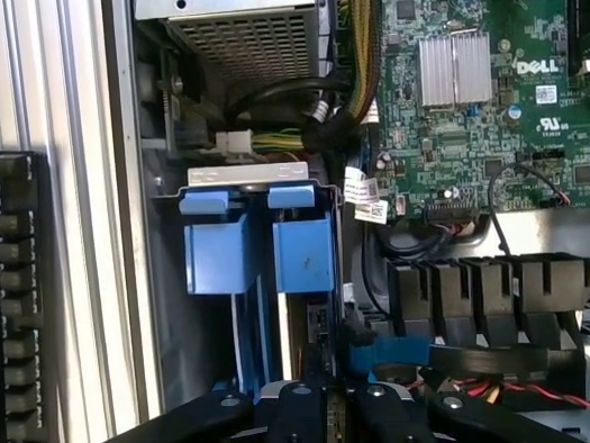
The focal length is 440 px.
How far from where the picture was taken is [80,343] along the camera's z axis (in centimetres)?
34.3

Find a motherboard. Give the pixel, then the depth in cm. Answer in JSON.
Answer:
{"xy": [500, 82], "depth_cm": 28.8}

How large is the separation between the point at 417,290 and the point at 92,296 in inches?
9.77

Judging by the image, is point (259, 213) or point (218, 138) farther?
point (218, 138)

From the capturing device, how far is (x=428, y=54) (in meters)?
0.282

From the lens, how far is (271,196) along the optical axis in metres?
0.159

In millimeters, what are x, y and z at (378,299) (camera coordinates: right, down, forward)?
(57, 53, 302)

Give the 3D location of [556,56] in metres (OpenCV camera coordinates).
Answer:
(0.170, -0.107, 0.284)

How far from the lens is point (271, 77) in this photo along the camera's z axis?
23.1cm

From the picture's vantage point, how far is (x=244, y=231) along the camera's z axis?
169 millimetres

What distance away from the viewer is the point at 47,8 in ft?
1.068

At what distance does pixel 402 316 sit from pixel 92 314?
0.796 ft

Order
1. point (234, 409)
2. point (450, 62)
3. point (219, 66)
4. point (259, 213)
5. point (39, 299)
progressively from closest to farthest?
point (234, 409) < point (259, 213) < point (219, 66) < point (450, 62) < point (39, 299)

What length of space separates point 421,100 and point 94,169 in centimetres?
24.1

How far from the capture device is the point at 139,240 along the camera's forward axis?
0.154m

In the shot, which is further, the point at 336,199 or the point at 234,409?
the point at 336,199

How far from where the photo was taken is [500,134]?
0.289 meters

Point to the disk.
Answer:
(333, 425)

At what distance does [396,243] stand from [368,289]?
3.6 cm
